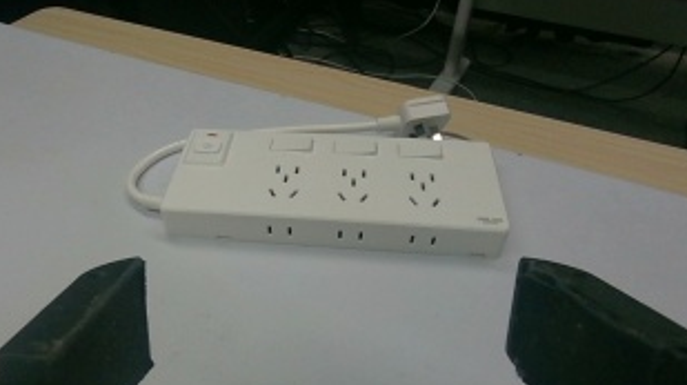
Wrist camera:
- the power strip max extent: 21 centimeters.
